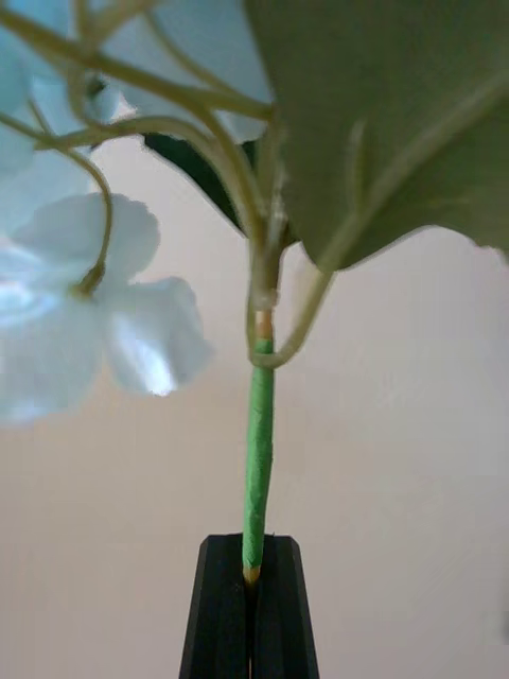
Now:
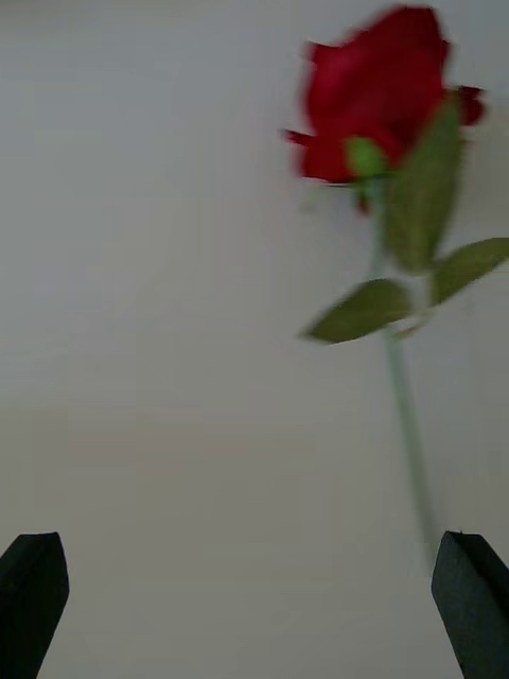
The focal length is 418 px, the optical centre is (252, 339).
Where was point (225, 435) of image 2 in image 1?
[372, 441]
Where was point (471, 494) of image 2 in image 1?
out of view
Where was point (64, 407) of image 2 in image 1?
[237, 367]
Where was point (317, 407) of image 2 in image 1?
[465, 443]
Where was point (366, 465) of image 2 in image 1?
[487, 512]
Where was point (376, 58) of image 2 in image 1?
out of view
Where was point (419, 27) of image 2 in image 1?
out of view
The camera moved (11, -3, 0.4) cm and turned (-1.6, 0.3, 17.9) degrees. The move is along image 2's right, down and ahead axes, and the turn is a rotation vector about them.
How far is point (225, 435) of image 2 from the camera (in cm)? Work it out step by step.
Match in image 1: (372, 441)
Lens distortion: small
Corrected for the turn = (372, 441) rotated by (1.6, -0.3, -17.9) degrees = (393, 388)
Disparity in x = 393 - 225 = 168 px
Pixels from centre = 393 - 252 = 141 px
Depth = (focal length · move right - pixels from centre · move ahead) / disparity = (418 · 11 - 141 · 0.4) / 168 = (4598 - 56.4) / 168 = 4541.6 / 168 = 27.0 cm
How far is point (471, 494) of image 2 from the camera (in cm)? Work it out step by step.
Match in image 1: out of view, so can't triangulate
Estimated depth ≈ 29.3 cm
